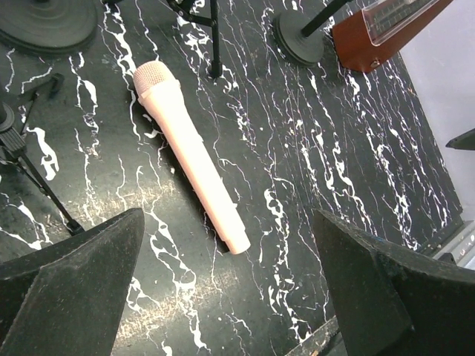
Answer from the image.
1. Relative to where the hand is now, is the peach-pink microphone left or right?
Left.
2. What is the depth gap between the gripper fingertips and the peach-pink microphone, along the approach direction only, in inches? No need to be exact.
6 in.
